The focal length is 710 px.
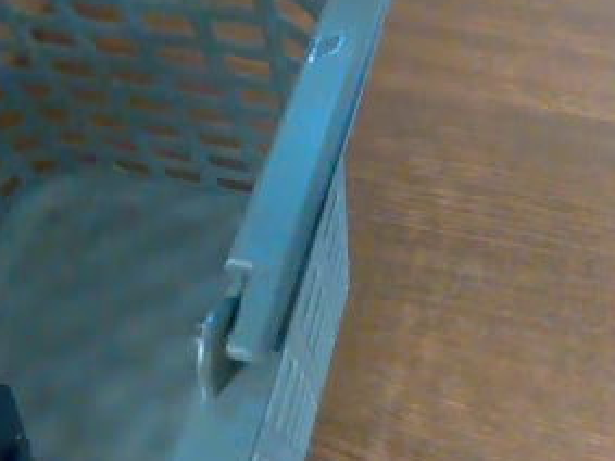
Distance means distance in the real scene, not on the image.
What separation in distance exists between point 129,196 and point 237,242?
0.312m

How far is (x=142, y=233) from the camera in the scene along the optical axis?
1.474ft

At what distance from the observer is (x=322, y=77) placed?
17.9 cm

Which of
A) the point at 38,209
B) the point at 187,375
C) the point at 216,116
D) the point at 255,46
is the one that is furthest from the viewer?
the point at 38,209

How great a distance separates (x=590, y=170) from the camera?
453mm

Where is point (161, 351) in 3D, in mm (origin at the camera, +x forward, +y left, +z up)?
(418, 81, -68)

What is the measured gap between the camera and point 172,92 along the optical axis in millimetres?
359

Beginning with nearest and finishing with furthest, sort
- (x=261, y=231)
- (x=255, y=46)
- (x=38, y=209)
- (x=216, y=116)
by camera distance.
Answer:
(x=261, y=231)
(x=255, y=46)
(x=216, y=116)
(x=38, y=209)

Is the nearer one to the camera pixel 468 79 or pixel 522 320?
pixel 522 320

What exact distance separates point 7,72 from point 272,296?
0.297 meters

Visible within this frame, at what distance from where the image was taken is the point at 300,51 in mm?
294

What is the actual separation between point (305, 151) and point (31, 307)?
323 millimetres

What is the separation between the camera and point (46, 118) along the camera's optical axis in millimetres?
425

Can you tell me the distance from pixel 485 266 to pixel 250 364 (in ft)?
1.004

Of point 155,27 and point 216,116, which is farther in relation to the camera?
point 216,116

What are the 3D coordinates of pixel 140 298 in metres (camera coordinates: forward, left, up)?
(0.433, 0.097, -0.039)

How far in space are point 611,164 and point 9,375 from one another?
1.289 ft

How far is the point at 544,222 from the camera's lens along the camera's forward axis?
445mm

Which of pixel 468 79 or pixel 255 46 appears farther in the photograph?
pixel 468 79

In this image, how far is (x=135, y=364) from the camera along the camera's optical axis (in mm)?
418

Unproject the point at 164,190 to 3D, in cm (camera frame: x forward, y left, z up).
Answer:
(45.6, 8.9, 2.6)

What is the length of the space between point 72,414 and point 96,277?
0.079 meters

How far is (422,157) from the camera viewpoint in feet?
1.576
